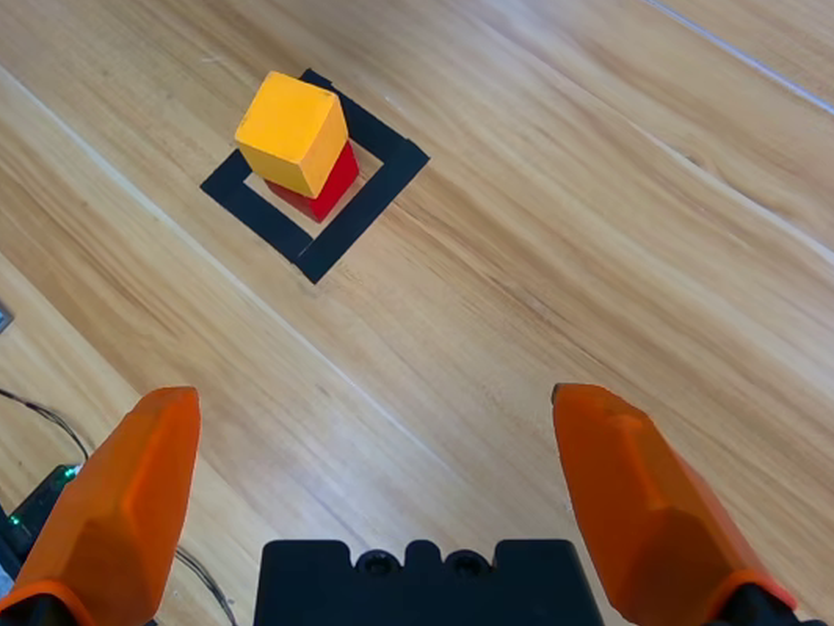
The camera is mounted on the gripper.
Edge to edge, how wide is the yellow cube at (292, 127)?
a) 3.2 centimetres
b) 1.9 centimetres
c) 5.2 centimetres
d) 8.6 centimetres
c
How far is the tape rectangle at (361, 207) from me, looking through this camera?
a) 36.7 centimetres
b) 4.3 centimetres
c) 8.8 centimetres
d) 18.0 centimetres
a
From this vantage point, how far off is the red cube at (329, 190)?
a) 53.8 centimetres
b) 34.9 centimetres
b
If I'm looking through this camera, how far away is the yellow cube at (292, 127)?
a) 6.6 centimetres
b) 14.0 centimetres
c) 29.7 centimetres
c
